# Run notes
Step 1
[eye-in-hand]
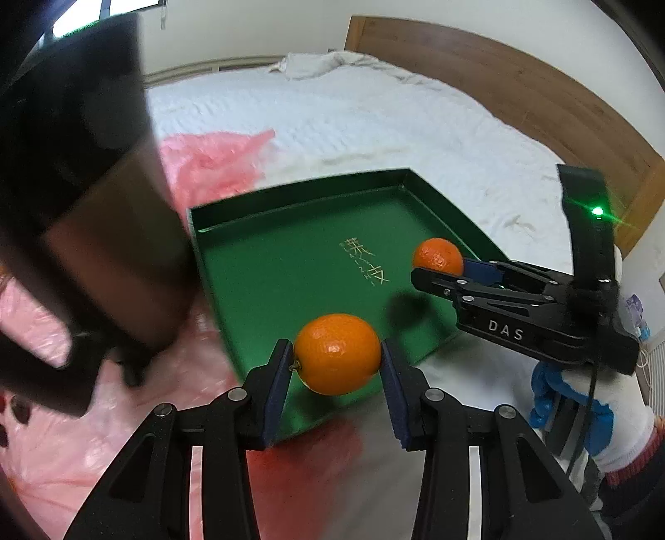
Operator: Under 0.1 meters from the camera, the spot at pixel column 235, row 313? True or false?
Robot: False.
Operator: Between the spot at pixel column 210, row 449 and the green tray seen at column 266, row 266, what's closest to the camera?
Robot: spot at pixel column 210, row 449
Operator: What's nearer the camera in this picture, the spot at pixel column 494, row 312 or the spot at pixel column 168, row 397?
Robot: spot at pixel column 494, row 312
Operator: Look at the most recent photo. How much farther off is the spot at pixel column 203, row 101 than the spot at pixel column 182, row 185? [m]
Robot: 0.294
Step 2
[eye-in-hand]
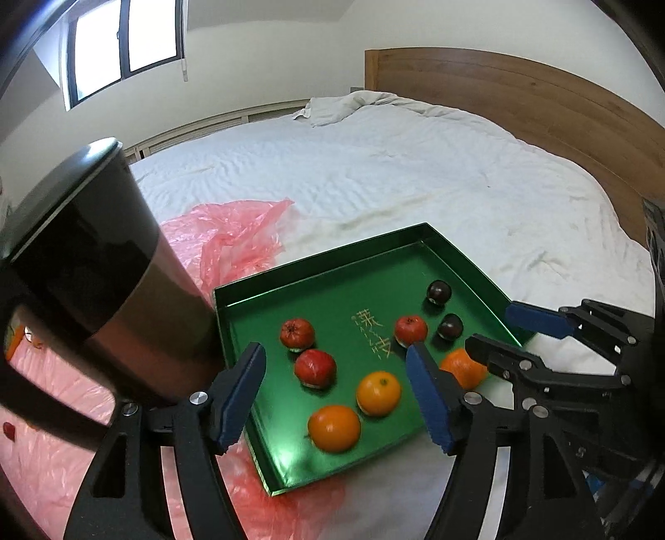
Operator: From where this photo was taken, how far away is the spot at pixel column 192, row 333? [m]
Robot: 0.188
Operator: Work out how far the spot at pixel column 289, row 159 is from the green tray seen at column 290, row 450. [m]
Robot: 0.645
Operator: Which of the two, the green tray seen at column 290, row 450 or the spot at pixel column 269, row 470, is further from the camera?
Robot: green tray seen at column 290, row 450
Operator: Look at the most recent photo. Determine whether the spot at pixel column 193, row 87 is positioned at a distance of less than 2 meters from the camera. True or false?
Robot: True.
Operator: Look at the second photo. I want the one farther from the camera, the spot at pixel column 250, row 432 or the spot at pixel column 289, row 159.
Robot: spot at pixel column 289, row 159
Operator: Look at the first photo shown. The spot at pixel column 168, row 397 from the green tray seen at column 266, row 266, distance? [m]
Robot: 0.141
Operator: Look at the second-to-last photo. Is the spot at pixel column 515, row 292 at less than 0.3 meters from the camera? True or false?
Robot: True.
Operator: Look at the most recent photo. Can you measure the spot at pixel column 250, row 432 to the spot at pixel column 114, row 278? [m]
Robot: 0.147
